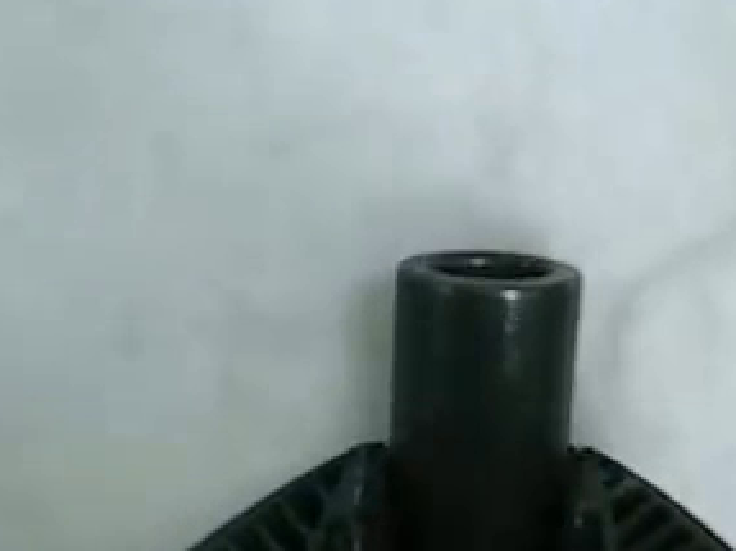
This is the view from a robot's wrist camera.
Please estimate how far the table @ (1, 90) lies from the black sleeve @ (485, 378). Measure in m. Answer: 0.065 m.
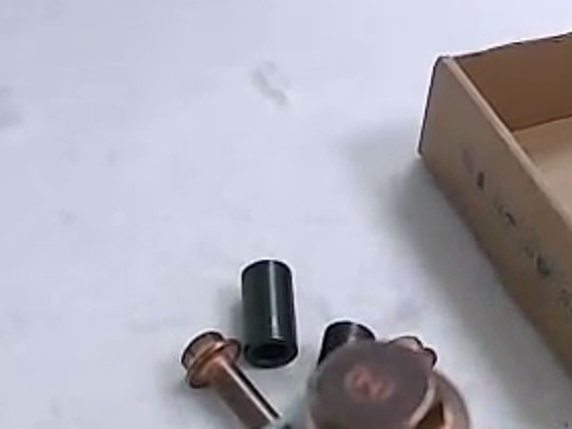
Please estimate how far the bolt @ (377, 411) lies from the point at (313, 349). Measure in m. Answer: 0.240 m.
